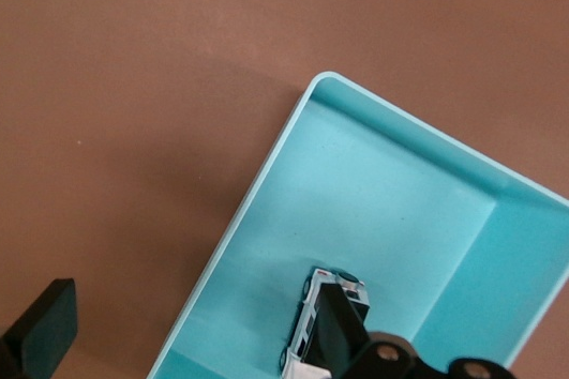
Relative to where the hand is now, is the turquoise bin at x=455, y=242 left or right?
right
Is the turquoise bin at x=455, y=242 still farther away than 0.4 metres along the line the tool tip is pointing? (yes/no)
no
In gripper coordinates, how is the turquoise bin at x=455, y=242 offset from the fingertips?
right by 0.237 metres, down by 0.067 metres, forward by 0.234 metres
